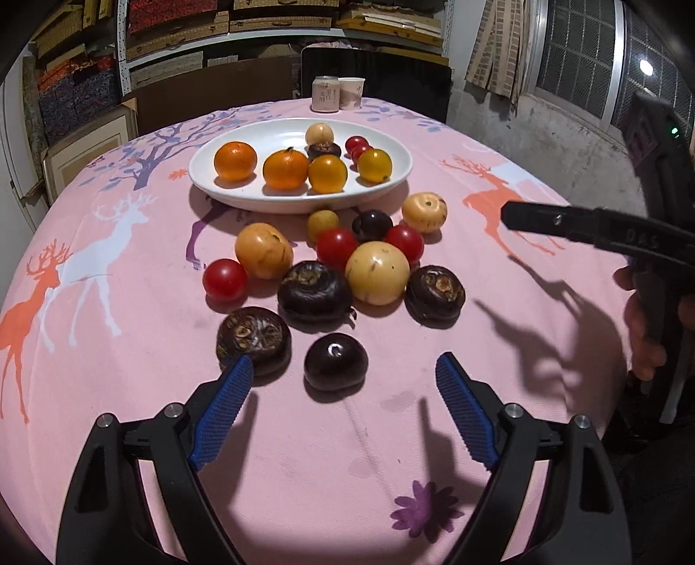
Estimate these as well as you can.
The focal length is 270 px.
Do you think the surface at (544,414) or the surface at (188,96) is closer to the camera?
surface at (544,414)
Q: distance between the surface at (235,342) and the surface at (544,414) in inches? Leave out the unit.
7.6
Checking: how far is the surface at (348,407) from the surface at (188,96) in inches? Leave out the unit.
58.3
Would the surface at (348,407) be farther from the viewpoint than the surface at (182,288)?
No
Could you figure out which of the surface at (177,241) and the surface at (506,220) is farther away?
surface at (177,241)
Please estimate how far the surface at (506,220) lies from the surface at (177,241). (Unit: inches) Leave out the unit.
10.2
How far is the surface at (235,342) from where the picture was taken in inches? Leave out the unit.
5.1
